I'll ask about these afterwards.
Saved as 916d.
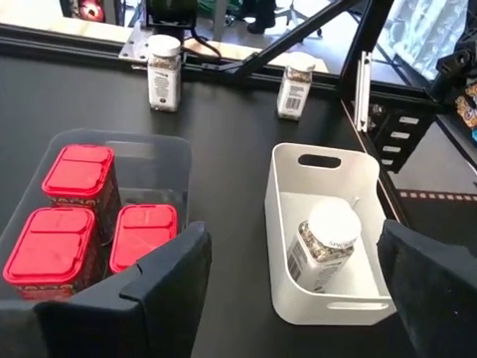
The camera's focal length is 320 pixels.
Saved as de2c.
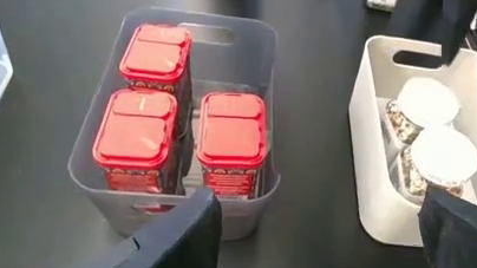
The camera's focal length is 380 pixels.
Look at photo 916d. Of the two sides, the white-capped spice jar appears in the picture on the left.
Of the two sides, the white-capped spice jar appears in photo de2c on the right.
